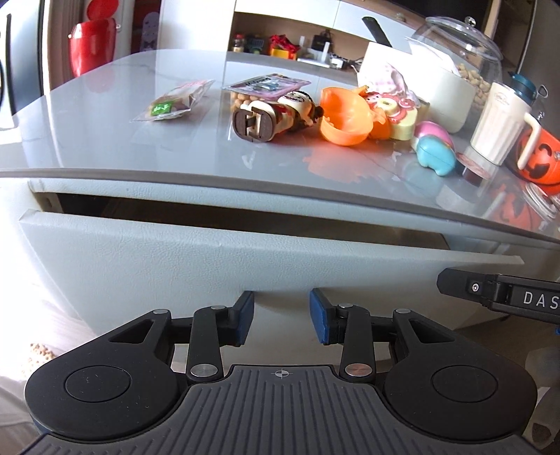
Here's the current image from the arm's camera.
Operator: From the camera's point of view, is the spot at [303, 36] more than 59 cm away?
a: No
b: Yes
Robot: b
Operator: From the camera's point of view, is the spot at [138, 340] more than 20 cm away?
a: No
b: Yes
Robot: a
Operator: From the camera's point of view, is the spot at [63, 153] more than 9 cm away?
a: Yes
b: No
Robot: a
